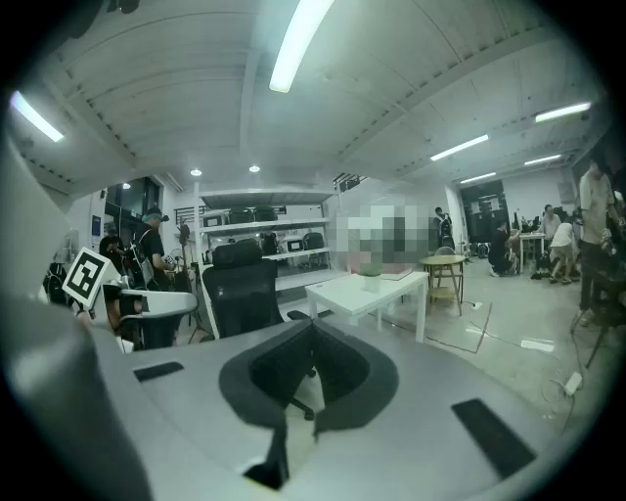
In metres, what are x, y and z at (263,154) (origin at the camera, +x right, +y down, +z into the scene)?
(-0.860, -1.672, 2.296)

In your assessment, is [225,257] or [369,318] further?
[369,318]

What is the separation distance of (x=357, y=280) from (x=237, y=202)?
189.6cm

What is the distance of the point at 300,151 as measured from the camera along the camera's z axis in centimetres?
249.6

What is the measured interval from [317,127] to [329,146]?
57.4 centimetres

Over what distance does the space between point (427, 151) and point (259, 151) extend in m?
3.597

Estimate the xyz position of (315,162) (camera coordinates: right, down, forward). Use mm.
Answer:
(68, -1670, 2657)

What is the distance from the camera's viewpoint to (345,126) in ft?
6.346

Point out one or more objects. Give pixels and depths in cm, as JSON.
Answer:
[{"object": "plant", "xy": [371, 273], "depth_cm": 79.9}]

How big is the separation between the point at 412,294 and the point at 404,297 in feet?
0.692

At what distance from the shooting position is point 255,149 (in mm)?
2167

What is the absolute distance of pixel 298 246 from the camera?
2031 millimetres

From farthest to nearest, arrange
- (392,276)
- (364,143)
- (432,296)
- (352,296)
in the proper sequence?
(364,143) → (432,296) → (392,276) → (352,296)

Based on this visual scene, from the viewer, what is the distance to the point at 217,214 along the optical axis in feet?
5.248

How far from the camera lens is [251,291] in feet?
3.149

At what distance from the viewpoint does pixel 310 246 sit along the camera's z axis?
2.098 m

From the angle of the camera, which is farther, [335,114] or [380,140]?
[380,140]

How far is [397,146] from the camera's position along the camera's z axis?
2.441m
